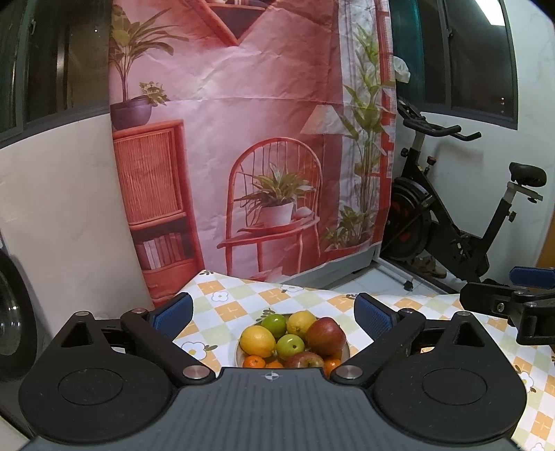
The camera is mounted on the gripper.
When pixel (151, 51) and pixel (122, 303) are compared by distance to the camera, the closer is pixel (151, 51).
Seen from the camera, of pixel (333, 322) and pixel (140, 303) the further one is pixel (140, 303).
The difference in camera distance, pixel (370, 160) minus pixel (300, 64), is 35.9 cm.
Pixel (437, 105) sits 130.5 cm from the camera.
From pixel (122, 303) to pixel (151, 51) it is 106.7 cm.
